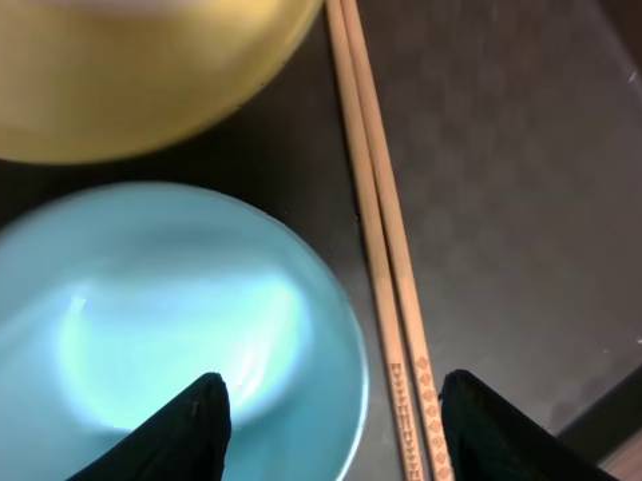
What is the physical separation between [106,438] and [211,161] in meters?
0.11

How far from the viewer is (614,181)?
18.1cm

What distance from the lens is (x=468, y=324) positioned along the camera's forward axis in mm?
179

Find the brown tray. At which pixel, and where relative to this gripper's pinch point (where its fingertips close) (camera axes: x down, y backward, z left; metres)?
[542,201], offset (-0.050, -0.083, -0.091)

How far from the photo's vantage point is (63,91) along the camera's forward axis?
14.9 cm

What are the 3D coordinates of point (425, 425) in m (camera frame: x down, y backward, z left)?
(0.076, -0.176, -0.043)

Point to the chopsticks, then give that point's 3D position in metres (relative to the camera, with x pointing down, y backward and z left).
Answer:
(383, 254), at (0.006, -0.169, -0.024)

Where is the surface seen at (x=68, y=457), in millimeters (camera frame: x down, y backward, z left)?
(73, -145, 84)

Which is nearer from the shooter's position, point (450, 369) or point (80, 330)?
point (80, 330)

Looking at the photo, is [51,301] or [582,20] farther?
[582,20]

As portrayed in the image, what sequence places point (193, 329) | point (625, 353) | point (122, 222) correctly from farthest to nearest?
point (625, 353) → point (193, 329) → point (122, 222)

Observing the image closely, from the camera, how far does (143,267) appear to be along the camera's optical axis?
0.15m

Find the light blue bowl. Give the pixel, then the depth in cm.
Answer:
(129, 333), 15.9 cm

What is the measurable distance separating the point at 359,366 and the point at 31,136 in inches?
5.05

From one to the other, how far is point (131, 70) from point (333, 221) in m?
0.09

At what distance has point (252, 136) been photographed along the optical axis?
0.16 m

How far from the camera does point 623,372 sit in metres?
0.19

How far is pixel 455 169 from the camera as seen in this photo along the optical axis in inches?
6.77

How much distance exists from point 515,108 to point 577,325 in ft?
0.32

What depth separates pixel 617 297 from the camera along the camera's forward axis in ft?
0.61
